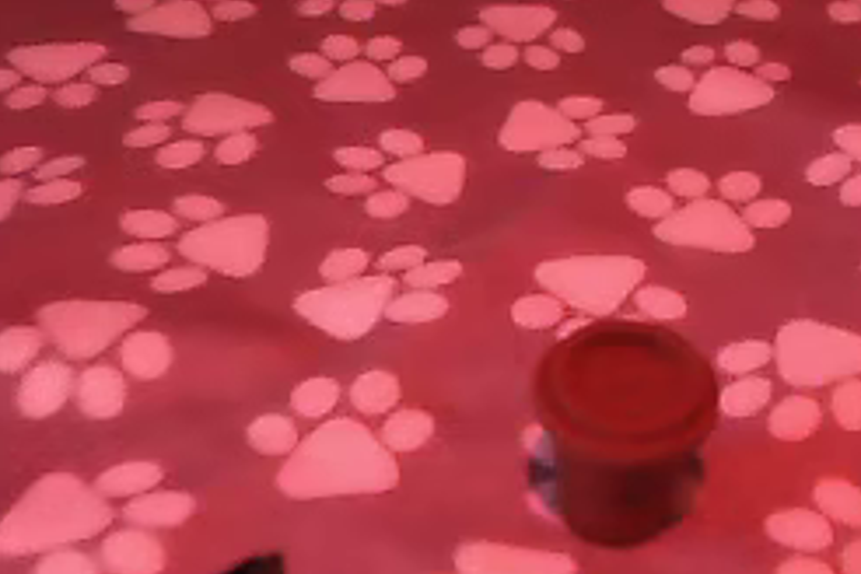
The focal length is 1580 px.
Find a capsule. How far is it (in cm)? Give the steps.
Location: (624, 425)
Endpoints: (624, 323), (624, 547)
Size in pixels = 547 - 323 = 224 px
Real size: about 3.7 cm
Depth = focal length * real size / size in pixels = 1580 * 3.7 / 224 = 26.1 cm
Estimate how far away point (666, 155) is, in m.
0.355
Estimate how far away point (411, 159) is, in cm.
35.3
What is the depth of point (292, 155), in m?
0.352
